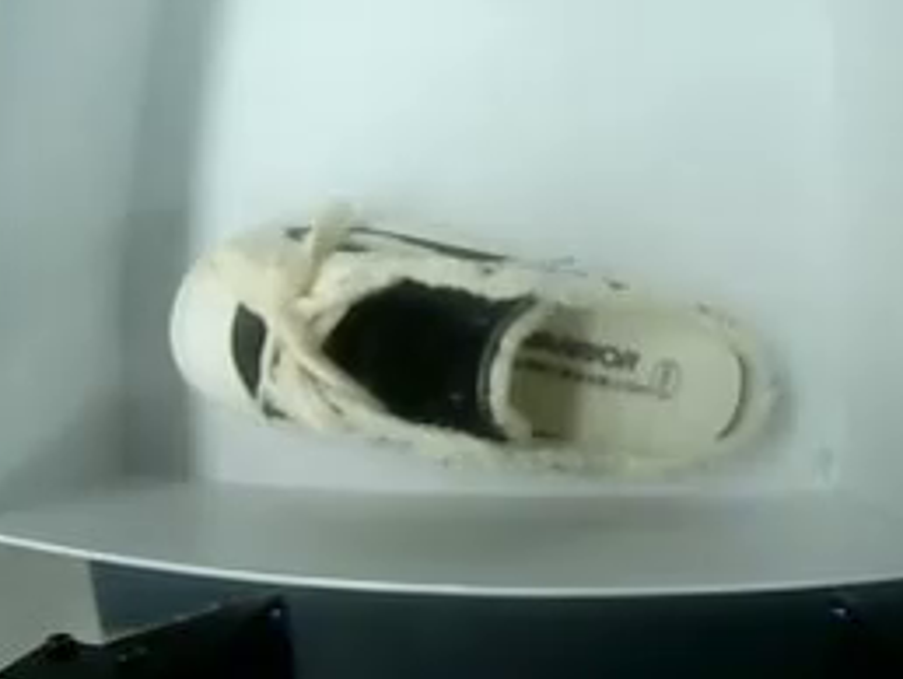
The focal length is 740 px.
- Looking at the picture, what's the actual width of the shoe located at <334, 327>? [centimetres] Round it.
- Maybe 8 cm.
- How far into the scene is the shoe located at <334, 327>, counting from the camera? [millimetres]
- That's 279 mm.
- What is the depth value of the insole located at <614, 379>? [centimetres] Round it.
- Depth: 32 cm.
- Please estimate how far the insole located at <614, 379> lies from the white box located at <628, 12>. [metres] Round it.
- The distance is about 0.18 m.
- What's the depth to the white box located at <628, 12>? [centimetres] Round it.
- It's roughly 34 cm from the lens.
